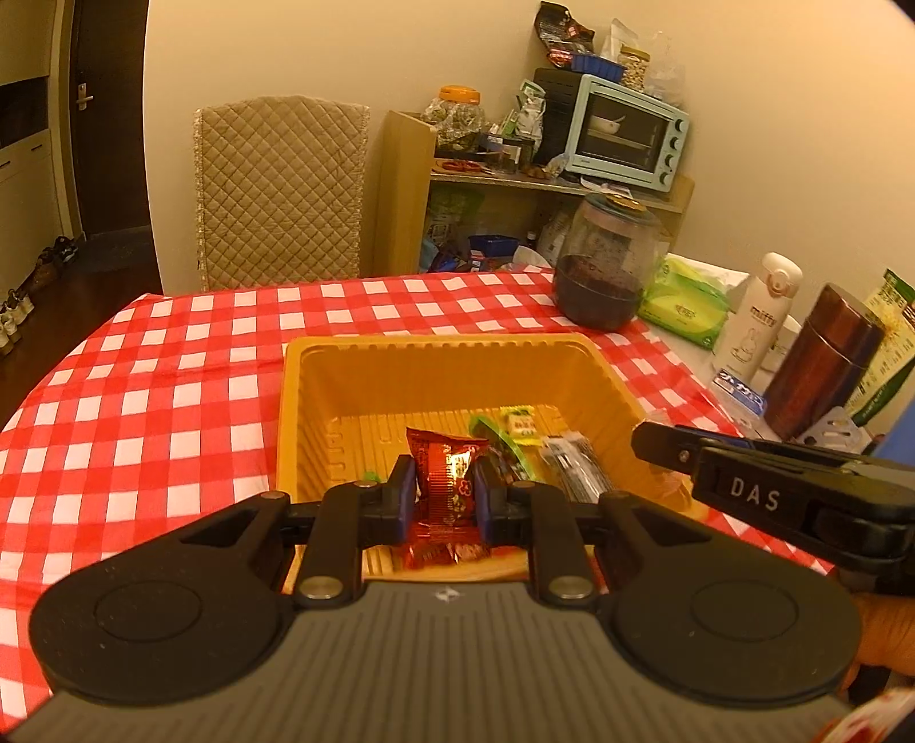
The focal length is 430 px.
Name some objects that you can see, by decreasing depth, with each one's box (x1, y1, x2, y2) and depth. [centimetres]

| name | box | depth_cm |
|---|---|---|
| toaster oven | [534, 68, 690, 191] | 104.1 |
| plastic jar | [421, 85, 486, 151] | 99.4 |
| plastic jar | [618, 45, 650, 91] | 93.2 |
| beige quilted chair | [194, 96, 369, 290] | 90.9 |
| green snack packet | [638, 256, 729, 349] | 55.1 |
| glass jar | [553, 193, 667, 331] | 46.9 |
| white thermos bottle | [713, 253, 802, 384] | 45.9 |
| small yellow packet | [500, 406, 542, 446] | 36.1 |
| yellow plastic bin | [277, 334, 693, 580] | 35.1 |
| silver plastic packet | [540, 432, 614, 503] | 32.4 |
| green snack packet | [468, 415, 537, 481] | 30.3 |

